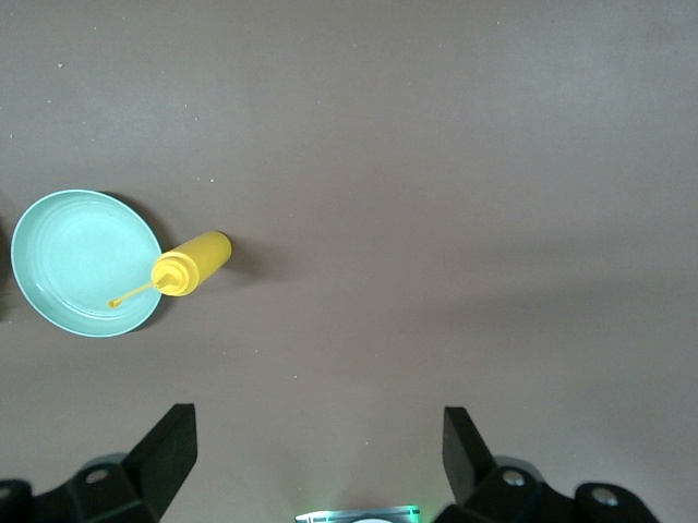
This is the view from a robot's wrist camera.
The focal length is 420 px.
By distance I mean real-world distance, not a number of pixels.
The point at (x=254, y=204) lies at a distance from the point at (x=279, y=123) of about 0.107 m.
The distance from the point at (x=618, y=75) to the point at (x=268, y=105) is 0.432 m.
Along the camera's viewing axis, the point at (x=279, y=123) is 0.527 m out.
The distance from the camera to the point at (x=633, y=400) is 0.618 m.
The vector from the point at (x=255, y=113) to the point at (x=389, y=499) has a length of 0.603 m.
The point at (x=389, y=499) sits 0.661 m from the camera.
